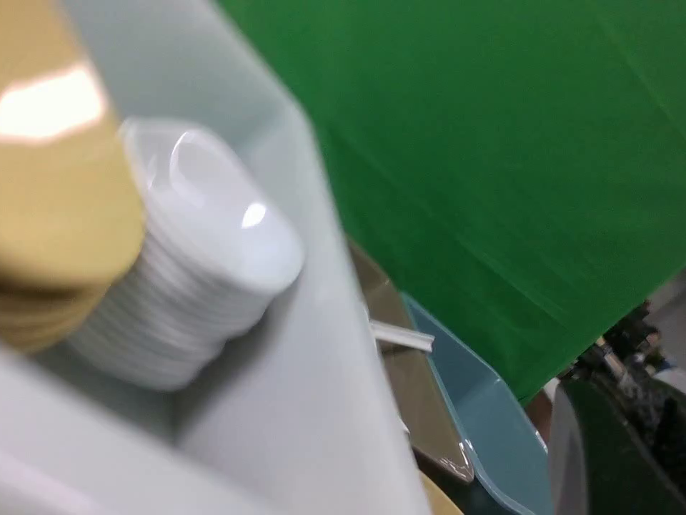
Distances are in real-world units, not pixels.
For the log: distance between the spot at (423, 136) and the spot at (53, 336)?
I'd say 49.3 cm.
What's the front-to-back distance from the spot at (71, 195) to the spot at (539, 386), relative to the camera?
55.2 cm.
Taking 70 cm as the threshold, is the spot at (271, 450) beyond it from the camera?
no
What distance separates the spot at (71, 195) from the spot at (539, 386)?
71.3 cm
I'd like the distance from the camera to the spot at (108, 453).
The camera is 17.9 cm from the spot at (108, 453).
